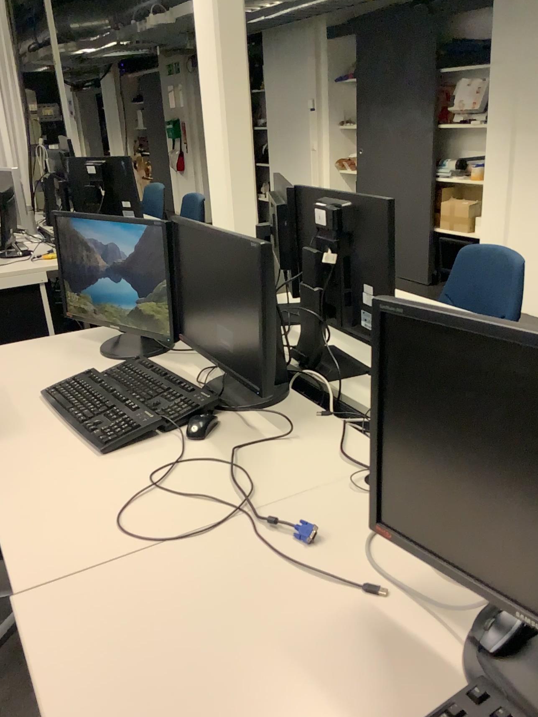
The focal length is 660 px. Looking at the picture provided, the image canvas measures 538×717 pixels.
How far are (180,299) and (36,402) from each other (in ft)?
1.59

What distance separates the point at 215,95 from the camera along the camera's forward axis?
11.5 feet

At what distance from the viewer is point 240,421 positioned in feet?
5.38

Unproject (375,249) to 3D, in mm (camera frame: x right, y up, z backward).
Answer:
(261, 268, -1631)

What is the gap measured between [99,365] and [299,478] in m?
0.90

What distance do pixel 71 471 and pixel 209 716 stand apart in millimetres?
739

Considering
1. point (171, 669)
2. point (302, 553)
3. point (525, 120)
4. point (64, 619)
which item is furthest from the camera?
point (525, 120)

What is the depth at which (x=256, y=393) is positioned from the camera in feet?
5.58

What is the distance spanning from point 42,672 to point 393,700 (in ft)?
1.59

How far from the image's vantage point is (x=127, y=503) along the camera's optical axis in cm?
132

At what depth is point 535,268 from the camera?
4.56 m

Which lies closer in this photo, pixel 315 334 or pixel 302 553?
pixel 302 553

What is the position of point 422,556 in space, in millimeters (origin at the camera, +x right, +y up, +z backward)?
(253, -327, -1090)

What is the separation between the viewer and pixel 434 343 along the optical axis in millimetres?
838

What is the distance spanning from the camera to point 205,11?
3456 millimetres

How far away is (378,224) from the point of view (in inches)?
64.6

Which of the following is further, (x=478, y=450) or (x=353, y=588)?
(x=353, y=588)

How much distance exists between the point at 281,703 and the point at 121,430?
87cm

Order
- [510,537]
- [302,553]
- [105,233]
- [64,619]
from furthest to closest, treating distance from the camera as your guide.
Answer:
[105,233], [302,553], [64,619], [510,537]

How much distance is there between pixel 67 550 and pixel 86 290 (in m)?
1.24

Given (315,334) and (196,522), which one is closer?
(196,522)

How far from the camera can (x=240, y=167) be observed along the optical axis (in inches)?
141

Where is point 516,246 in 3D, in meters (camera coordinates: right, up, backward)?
(1.71, 0.78, -4.58)
